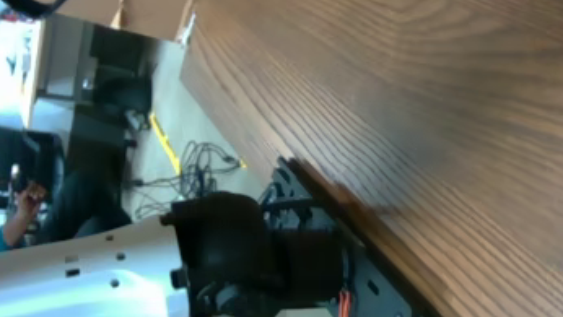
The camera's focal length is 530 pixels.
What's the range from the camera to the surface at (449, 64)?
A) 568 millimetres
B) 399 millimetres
B) 399 millimetres
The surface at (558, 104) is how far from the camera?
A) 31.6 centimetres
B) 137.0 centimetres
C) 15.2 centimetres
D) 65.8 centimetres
A) 31.6 centimetres
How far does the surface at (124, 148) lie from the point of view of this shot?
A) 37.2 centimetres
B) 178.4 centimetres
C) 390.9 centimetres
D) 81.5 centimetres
C) 390.9 centimetres
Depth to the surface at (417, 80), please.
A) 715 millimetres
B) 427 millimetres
B) 427 millimetres
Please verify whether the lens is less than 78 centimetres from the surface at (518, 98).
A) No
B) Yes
B) Yes
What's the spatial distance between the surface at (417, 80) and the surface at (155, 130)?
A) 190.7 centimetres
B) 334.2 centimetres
B) 334.2 centimetres
